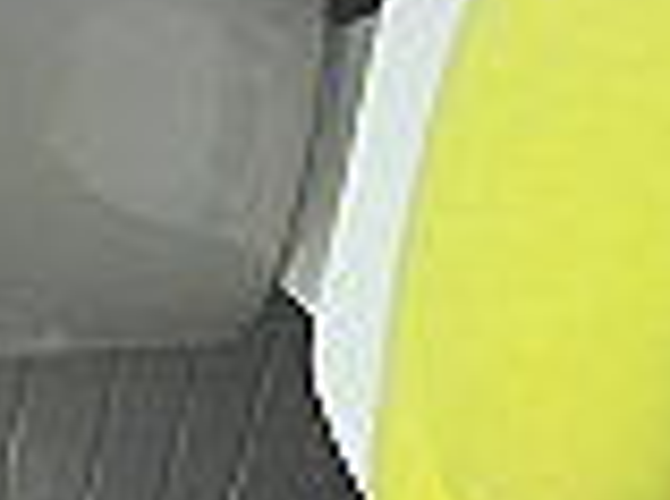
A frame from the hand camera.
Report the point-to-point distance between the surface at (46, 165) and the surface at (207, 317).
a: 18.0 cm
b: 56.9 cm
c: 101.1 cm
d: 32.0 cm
a: 18.0 cm
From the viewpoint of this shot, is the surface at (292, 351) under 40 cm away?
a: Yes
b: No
b: No
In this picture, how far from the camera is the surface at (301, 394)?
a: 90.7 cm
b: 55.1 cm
a: 90.7 cm
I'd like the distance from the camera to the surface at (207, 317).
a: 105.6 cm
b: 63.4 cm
b: 63.4 cm
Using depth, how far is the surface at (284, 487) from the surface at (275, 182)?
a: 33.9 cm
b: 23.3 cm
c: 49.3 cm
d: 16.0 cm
c: 49.3 cm
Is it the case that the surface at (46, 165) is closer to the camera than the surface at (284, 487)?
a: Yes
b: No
a: Yes
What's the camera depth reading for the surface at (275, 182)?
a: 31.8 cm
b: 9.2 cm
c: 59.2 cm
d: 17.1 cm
c: 59.2 cm
